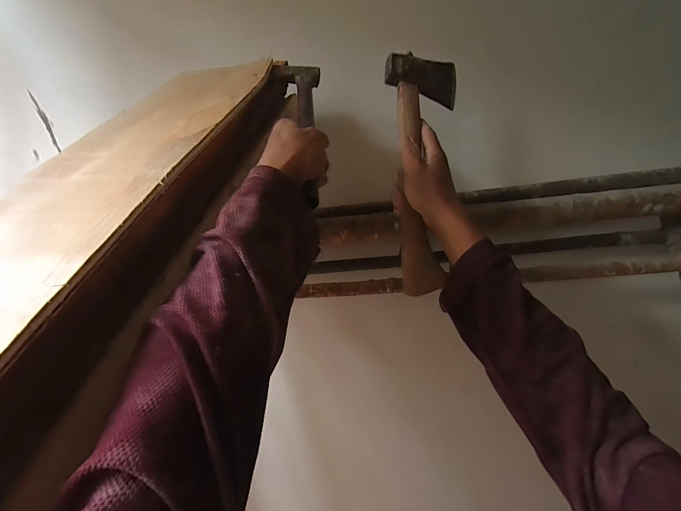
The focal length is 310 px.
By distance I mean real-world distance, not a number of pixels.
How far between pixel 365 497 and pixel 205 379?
54.4 centimetres

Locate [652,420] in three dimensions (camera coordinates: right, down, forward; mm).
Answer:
(526, 278, 520)

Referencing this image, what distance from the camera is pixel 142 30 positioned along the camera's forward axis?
24.24 inches

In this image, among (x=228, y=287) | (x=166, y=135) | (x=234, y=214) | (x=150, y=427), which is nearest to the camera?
(x=150, y=427)

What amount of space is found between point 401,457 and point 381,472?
45mm

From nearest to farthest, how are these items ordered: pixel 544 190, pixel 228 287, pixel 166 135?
pixel 228 287
pixel 166 135
pixel 544 190

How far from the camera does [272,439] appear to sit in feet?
1.771

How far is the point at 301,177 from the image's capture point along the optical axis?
0.927ft

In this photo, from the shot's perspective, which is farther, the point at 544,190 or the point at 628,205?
the point at 544,190

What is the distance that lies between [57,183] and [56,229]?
80 millimetres

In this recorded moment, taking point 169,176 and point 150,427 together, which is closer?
point 150,427

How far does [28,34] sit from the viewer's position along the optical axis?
24.83 inches

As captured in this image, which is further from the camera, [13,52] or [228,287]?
[13,52]

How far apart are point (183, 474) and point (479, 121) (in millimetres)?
609

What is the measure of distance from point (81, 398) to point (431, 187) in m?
0.350

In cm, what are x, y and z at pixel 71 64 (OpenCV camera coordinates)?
(-54.4, -38.6, 62.4)

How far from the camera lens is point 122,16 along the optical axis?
616mm

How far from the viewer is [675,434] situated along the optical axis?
492 mm

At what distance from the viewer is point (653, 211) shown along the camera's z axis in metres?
0.422

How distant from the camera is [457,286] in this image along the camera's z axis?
342 millimetres

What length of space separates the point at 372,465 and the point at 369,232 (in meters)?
0.429

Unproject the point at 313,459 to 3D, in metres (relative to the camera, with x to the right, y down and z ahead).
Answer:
(-0.049, 0.361, 0.545)

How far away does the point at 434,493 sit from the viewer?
56.6 centimetres
